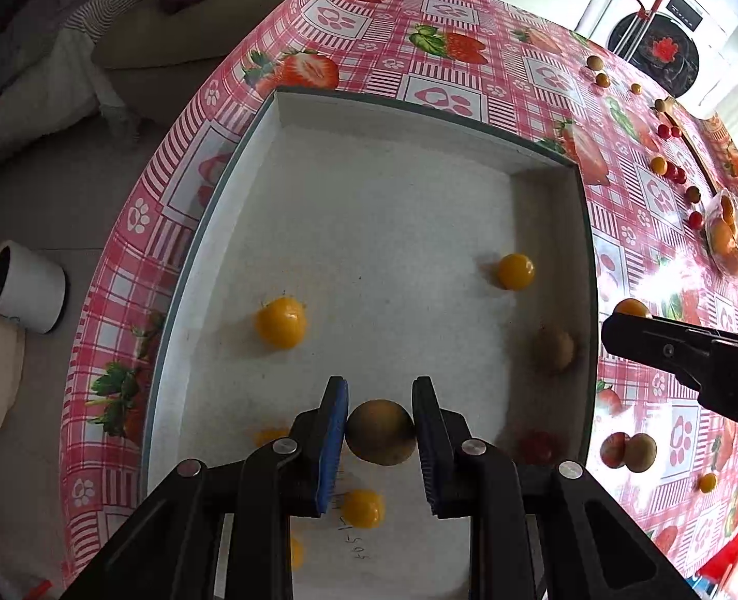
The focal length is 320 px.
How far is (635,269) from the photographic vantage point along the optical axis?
0.618 feet

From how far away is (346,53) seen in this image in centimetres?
23.2

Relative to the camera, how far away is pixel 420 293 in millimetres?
167

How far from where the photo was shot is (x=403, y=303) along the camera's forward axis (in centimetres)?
16.5

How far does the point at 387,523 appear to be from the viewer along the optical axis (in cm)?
13.2

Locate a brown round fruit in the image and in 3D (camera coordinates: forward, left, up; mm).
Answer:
(380, 432), at (103, -4, -46)

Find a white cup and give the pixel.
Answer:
(26, 287)

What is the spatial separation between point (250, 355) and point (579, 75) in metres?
0.473

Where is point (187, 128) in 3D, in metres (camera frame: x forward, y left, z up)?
(0.145, 0.107, 0.100)

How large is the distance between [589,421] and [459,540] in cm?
9.3

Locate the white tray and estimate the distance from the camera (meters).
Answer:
(393,199), 0.182 meters

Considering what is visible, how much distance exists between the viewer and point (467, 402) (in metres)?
0.152

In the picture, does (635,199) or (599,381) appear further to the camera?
(635,199)

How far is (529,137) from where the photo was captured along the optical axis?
0.216m

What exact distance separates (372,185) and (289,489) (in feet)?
0.544

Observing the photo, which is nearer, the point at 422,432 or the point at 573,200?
the point at 422,432

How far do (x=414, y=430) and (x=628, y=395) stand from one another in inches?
6.82

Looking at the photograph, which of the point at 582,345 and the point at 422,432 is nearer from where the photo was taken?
the point at 422,432

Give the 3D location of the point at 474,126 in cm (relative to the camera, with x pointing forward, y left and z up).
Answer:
(17.0, -6.5, 10.8)

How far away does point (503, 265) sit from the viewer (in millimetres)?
165
